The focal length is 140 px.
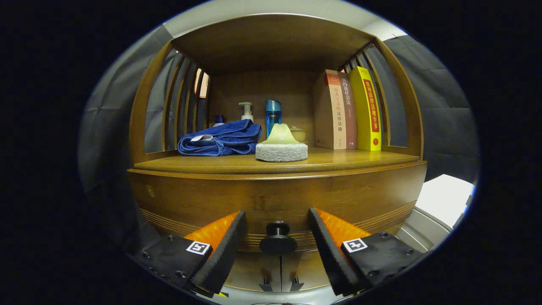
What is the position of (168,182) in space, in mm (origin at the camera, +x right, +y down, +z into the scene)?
(-147, 39, 147)

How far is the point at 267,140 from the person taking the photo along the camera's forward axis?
0.708ft

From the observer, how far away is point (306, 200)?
15.2 cm

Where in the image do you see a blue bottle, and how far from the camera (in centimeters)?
(273, 114), 48.4 centimeters

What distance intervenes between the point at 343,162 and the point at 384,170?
6.9cm

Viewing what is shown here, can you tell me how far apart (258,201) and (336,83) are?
1.412 feet

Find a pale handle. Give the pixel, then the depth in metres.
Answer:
[280, 135], 0.211 metres

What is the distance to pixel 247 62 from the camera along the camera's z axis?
0.428 meters

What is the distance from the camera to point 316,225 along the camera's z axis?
0.115m

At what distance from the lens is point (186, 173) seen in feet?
0.519

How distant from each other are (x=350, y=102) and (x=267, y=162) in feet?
1.145

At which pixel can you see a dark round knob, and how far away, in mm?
(277, 239), 110 mm

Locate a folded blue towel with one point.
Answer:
(220,139)

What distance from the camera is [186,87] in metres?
0.346

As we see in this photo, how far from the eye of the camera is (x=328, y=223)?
0.358ft

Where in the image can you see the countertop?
(338, 159)

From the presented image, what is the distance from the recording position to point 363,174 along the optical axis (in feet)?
0.496

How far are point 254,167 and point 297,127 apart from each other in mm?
438

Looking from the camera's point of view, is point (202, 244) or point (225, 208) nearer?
point (202, 244)

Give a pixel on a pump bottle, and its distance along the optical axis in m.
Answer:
(246,112), 0.508 m

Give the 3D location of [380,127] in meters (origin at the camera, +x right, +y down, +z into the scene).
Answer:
(0.292, -0.097, 0.292)

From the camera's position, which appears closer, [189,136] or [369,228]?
[369,228]

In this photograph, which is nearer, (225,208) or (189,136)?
(225,208)
